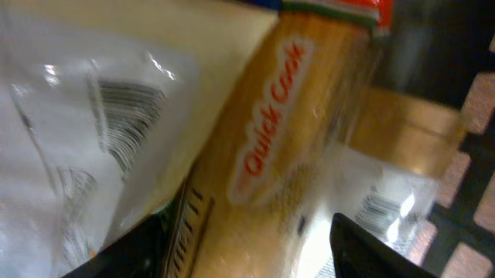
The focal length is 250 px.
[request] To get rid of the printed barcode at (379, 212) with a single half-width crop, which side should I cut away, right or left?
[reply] Right.
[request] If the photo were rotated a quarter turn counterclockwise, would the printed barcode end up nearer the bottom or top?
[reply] Top.
